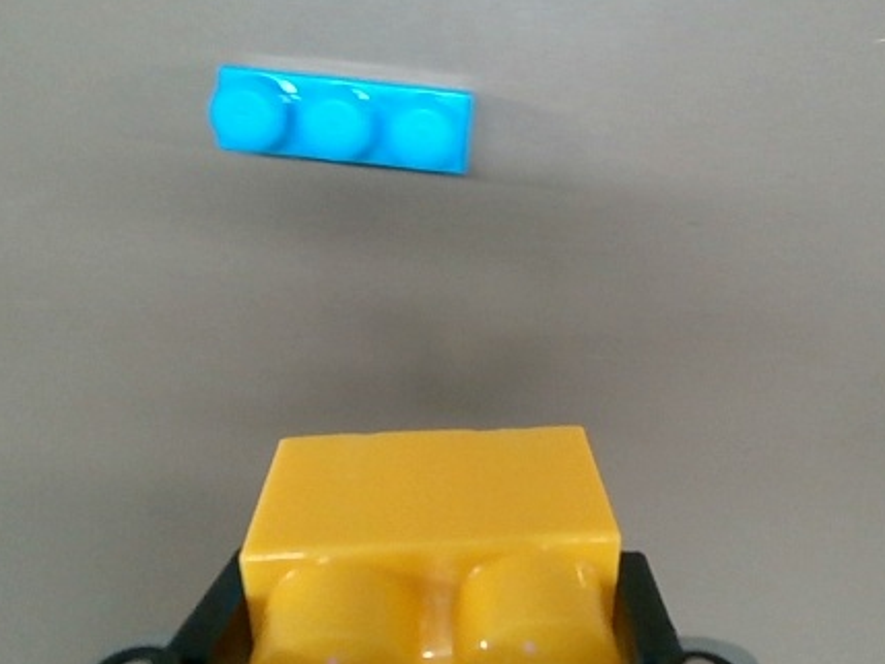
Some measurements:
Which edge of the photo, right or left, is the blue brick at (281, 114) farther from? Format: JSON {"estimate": "right"}
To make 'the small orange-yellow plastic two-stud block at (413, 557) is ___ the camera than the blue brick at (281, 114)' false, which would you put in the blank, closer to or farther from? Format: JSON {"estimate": "farther from"}
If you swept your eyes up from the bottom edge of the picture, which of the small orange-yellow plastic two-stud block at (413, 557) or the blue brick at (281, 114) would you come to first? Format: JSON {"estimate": "the small orange-yellow plastic two-stud block"}
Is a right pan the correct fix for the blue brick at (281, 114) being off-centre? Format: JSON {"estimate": "no"}
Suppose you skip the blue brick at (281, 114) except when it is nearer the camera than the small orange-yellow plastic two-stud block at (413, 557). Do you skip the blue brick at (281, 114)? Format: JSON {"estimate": "yes"}
